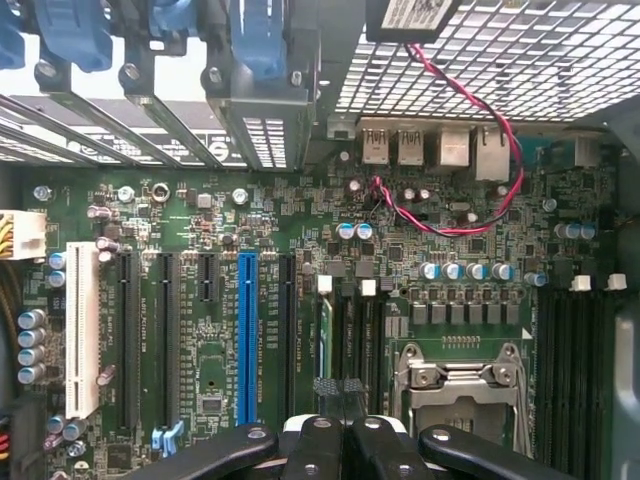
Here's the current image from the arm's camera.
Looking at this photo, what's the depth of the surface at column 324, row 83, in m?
0.140
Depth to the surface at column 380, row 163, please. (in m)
0.198
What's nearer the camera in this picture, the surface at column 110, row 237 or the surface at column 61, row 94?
surface at column 61, row 94
